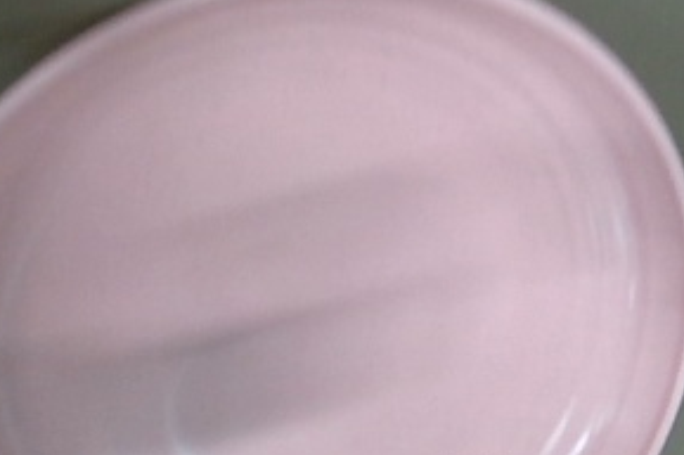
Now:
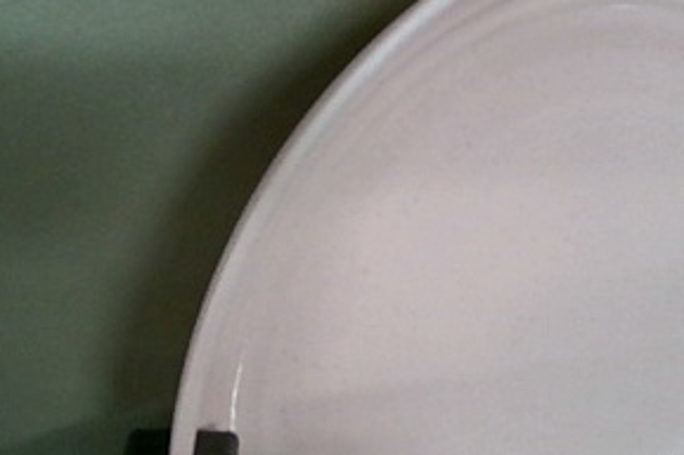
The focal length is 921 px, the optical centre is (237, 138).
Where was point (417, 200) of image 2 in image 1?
[149, 359]
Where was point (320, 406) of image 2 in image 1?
out of view
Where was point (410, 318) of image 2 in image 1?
[169, 438]
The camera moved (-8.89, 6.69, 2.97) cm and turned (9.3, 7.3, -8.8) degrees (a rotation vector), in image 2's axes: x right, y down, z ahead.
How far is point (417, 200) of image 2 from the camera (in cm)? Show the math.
Same point in image 1: (149, 359)
Lens distortion: small
Corrected for the turn = (149, 359) rotated by (-9.3, -7.3, 8.8) degrees = (-27, 505)
Parallax in x = -27 - 417 = -444 px
Pixels from centre = -27 - 237 = -264 px
Depth = (focal length · move right - pixels from centre · move ahead) / parallax = (921 · (-8.89) - (-264) · 2.97) / (-444) = (-8187.69 - (-784.08)) / (-444) = -7403.61 / (-444) = 16.7 cm
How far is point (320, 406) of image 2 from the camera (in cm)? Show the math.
Same point in image 1: out of view, so can't triangulate
Estimated depth ≈ 16.8 cm
